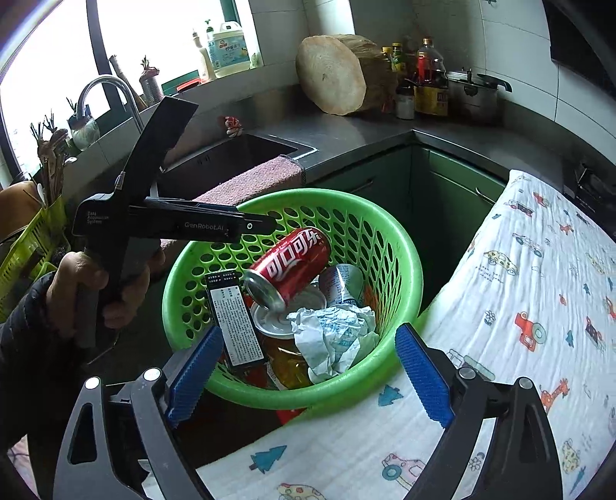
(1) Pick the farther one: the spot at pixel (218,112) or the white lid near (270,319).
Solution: The spot at pixel (218,112).
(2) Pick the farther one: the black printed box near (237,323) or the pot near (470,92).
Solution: The pot.
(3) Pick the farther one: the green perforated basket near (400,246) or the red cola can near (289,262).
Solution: The red cola can.
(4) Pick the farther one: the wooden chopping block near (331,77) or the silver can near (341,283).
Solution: The wooden chopping block.
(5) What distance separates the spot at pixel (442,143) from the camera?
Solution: 47.6 centimeters.
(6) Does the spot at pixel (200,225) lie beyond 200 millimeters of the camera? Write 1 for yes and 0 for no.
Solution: 0
